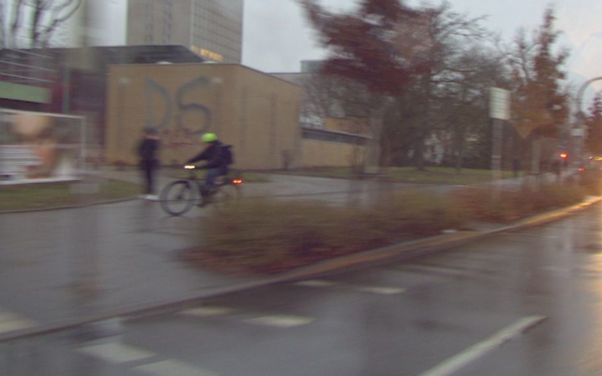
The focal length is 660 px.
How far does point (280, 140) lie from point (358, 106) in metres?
8.32

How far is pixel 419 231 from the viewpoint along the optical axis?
12.3m

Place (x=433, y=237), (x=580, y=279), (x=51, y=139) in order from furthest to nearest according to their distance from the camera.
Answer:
1. (x=51, y=139)
2. (x=433, y=237)
3. (x=580, y=279)

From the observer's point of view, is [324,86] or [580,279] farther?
[324,86]

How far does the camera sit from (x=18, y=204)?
13.1m

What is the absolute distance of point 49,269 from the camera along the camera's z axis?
780 centimetres

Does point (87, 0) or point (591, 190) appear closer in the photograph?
point (87, 0)

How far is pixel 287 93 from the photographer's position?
43.6 metres

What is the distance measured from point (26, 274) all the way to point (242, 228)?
2.91m

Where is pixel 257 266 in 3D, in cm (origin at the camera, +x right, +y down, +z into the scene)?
(-57, 98, 862)

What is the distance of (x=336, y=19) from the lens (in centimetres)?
1042

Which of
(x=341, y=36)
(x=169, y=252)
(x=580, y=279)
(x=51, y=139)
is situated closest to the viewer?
(x=580, y=279)

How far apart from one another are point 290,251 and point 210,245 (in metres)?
1.23

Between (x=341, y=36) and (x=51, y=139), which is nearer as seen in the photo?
(x=341, y=36)

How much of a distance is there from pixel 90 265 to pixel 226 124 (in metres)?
28.3

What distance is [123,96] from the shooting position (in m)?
38.1

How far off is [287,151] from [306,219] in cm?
3480

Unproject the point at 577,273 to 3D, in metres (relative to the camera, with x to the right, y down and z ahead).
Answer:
(3.71, 1.10, 9.02)

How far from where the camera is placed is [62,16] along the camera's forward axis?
39297mm

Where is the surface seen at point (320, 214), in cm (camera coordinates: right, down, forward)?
(27, 36, 958)

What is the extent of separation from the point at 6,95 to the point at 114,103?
22011 millimetres

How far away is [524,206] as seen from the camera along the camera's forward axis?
59.9ft

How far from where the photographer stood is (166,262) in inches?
339
